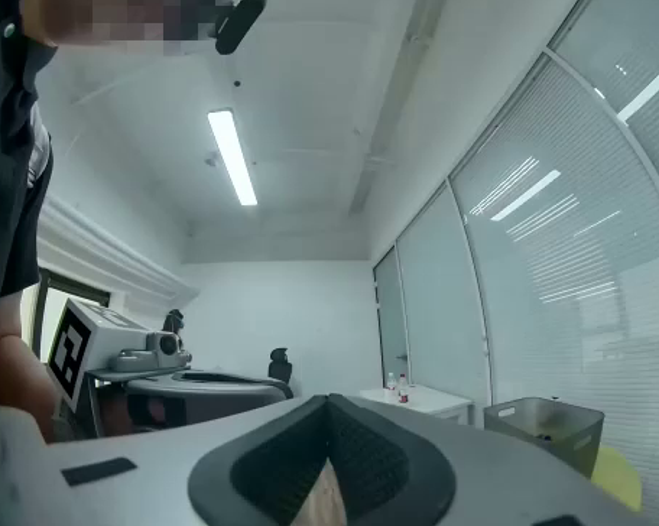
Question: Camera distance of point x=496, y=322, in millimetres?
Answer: 1087 millimetres

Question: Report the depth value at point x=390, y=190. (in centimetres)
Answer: 265.8 centimetres

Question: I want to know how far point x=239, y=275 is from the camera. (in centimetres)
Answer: 322.9 centimetres

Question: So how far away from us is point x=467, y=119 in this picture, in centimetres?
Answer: 124.5 centimetres

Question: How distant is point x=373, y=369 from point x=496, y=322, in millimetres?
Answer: 2202 millimetres

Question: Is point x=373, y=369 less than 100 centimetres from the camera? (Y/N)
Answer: N

